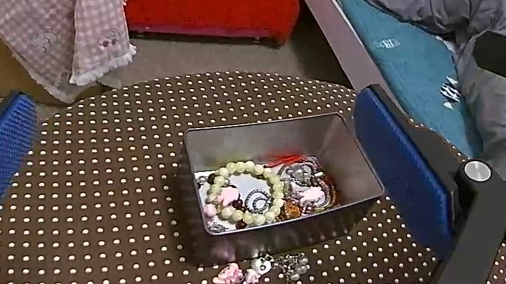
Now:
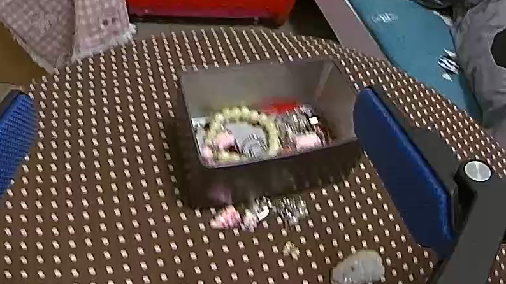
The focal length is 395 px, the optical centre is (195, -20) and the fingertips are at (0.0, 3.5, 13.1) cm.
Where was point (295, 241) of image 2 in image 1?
out of view
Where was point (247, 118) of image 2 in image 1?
[251, 171]
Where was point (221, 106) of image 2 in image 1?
[226, 160]
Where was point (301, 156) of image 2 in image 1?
[306, 219]
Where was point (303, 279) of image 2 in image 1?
out of view
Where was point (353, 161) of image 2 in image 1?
[356, 217]
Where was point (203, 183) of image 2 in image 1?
[207, 244]
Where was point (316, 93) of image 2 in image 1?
[322, 146]
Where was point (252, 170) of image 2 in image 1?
[256, 234]
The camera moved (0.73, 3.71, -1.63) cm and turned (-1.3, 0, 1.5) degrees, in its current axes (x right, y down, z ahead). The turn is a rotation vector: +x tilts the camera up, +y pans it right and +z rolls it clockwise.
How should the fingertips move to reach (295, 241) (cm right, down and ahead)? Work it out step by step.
In image 1: out of view, so can't triangulate
Estimated depth ~ 24.2 cm
Right of the camera ~ 7.5 cm
Down from the camera ~ 19.7 cm
Offset = (right, down, depth) - fingertips = (7.5, 19.7, 24.2) - (0.0, 3.5, 13.1) = (7.5, 16.2, 11.1) cm
Would closing now pinch that exact spot? no
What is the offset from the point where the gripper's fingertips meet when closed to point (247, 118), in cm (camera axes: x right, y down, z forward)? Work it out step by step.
In image 1: (251, 171)
Lens distortion: too large to triangulate
Estimated depth ~ 34.4 cm
Right of the camera ~ 4.8 cm
Down from the camera ~ 12.7 cm
Offset = (right, down, depth) - fingertips = (4.8, 12.7, 34.4) - (0.0, 3.5, 13.1) = (4.8, 9.2, 21.3) cm
Would closing now pinch that exact spot? no
